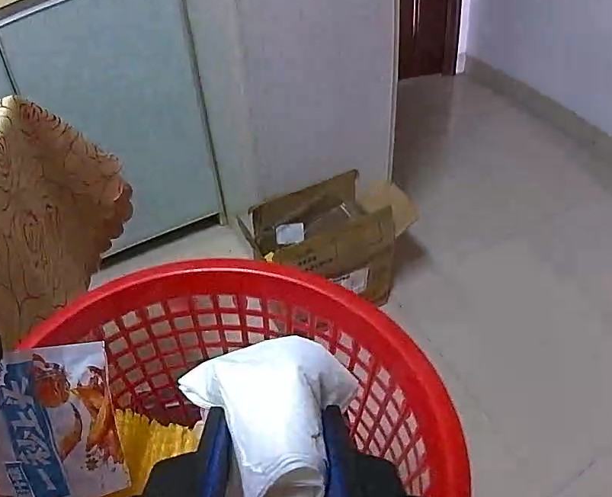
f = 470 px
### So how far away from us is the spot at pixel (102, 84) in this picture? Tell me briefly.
Roughly 86.6cm from the viewpoint.

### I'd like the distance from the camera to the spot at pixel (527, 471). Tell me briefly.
Maybe 74.9cm.

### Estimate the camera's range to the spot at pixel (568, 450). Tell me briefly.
It's roughly 77.0cm from the lens.

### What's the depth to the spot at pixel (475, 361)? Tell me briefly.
Somewhere near 93.7cm.

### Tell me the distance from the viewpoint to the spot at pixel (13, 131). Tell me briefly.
The camera is 39.3cm from the spot at pixel (13, 131).

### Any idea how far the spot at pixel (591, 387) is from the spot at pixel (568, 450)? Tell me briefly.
I'd say 17.2cm.

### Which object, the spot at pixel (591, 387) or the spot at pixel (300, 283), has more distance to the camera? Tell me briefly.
The spot at pixel (591, 387) is more distant.

